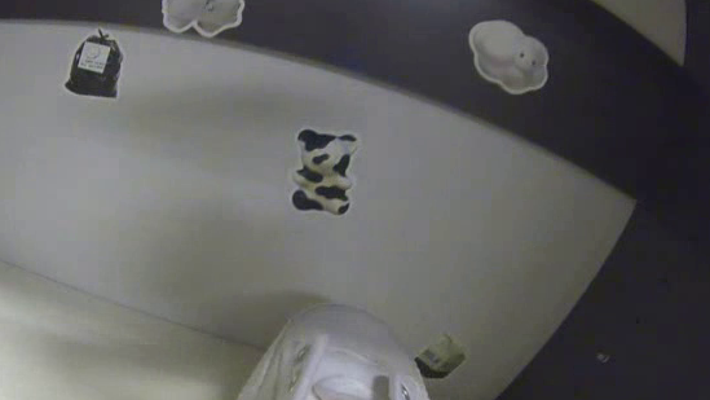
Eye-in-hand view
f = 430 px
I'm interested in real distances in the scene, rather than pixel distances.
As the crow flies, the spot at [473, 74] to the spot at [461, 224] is nine centimetres.
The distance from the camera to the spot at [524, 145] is twenty-two centimetres.
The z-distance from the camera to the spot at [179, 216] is twenty-two centimetres.
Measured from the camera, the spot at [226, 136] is twenty-one centimetres away.
